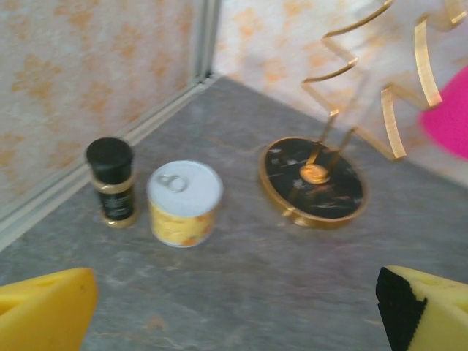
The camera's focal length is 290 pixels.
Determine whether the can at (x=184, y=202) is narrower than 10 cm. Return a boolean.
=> True
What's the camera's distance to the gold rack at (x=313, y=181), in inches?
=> 15.5 in.
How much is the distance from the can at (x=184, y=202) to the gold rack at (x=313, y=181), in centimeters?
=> 19.2 cm.
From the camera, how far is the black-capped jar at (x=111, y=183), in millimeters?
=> 265 mm.
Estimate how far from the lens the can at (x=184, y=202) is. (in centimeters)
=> 28.8 cm.
